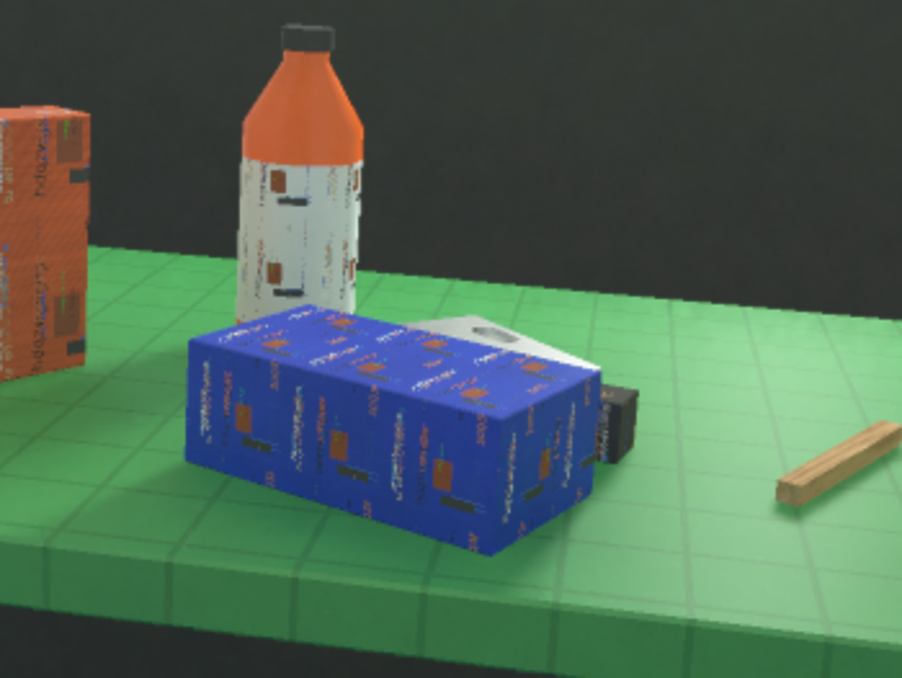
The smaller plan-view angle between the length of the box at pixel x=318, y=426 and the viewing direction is 59 degrees.
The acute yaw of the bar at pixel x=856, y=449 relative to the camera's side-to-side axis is 53 degrees.
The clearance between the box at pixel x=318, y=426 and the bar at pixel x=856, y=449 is 0.085 m.
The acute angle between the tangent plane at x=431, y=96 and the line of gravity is 0 degrees.
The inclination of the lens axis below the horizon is 15 degrees.
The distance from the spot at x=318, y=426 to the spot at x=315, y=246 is 0.224 m.
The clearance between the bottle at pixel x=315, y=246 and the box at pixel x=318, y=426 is 0.104 m.
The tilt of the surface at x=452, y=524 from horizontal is 90 degrees.
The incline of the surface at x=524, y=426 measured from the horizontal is 89 degrees.
